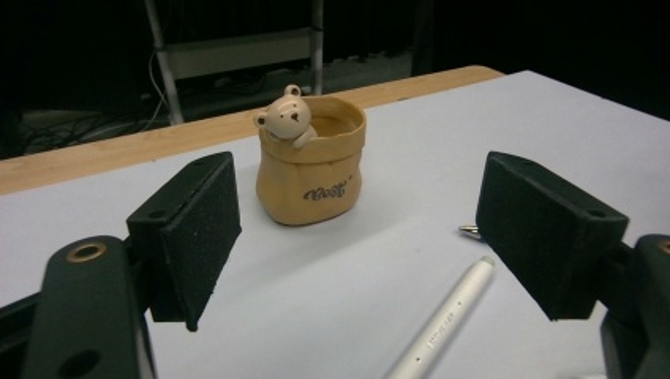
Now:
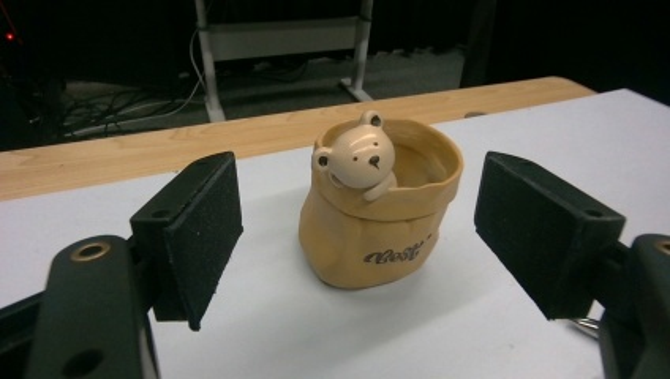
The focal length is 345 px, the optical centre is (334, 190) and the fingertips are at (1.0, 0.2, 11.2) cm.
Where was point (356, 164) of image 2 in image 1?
[283, 120]
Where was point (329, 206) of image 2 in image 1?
[272, 158]
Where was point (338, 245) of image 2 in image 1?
[282, 188]
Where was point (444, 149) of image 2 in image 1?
[355, 113]
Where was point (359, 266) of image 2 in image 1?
[300, 203]
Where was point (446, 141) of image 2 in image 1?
[356, 107]
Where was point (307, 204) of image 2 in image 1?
[260, 167]
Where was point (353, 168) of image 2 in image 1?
[281, 123]
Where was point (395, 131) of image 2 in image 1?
[321, 106]
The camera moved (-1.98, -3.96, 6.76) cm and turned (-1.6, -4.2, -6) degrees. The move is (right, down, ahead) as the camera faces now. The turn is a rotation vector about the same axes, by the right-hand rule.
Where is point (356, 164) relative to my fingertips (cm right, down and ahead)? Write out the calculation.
Same point in image 1: (283, 120)
Lens distortion: small
Corrected for the turn = (283, 120) rotated by (1.6, 4.2, 6) degrees = (316, 107)
Disparity in y = 107 - 164 = -57 px
Pixels from centre = 107 - 190 = -83 px
Depth = (focal length * move down - pixels from centre * move ahead) / disparity = (345 * (-3.96) - (-83) * 6.76) / (-57) = (-1366.2 - (-561.08)) / (-57) = -805.12 / (-57) = 14.1 cm
Right of the camera = (x - centre x) * depth / focal length = (356 - 334) * 14.1 / 345 = 0.9 cm
Down from the camera = (y - centre y) * depth / focal length = (164 - 190) * 14.1 / 345 = -1.1 cm
Offset = (right, down, depth) - fingertips = (0.9, -1.1, 14.1) - (1.0, 0.2, 11.2) = (-0.1, -1.3, 2.9) cm
Would closing now pinch that exact spot? no
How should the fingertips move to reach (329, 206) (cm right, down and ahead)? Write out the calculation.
Same point in image 1: (272, 158)
Lens distortion: small
Corrected for the turn = (272, 158) rotated by (1.6, 4.2, 6) degrees = (302, 144)
Disparity in y = 144 - 206 = -62 px
Pixels from centre = 144 - 190 = -46 px
Depth = (focal length * move down - pixels from centre * move ahead) / disparity = (345 * (-3.96) - (-46) * 6.76) / (-62) = (-1366.2 - (-310.96)) / (-62) = -1055.24 / (-62) = 17.0 cm
Right of the camera = (x - centre x) * depth / focal length = (329 - 334) * 17.0 / 345 = -0.2 cm
Down from the camera = (y - centre y) * depth / focal length = (206 - 190) * 17.0 / 345 = 0.8 cm
Offset = (right, down, depth) - fingertips = (-0.2, 0.8, 17.0) - (1.0, 0.2, 11.2) = (-1.2, 0.6, 5.8) cm
Would closing now pinch that exact spot? no
